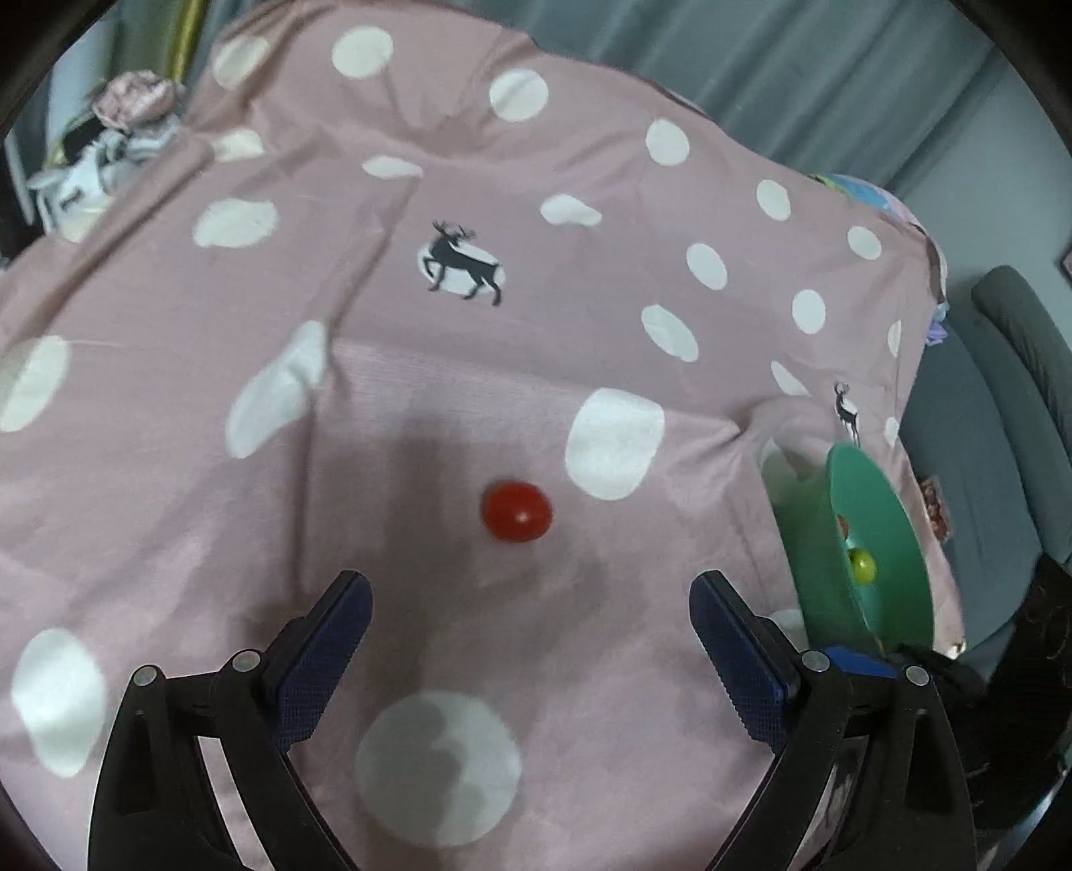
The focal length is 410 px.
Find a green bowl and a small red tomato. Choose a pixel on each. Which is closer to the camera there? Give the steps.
Green bowl: pixel (865, 494), depth ≈ 29.2 cm
Small red tomato: pixel (515, 509), depth ≈ 18.1 cm
Depths: 18.1 < 29.2
Closer: small red tomato
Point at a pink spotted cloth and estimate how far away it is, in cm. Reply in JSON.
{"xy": [243, 403], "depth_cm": 16.4}
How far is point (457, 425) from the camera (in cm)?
19.7
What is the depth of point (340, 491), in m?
0.161
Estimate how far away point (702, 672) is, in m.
0.193
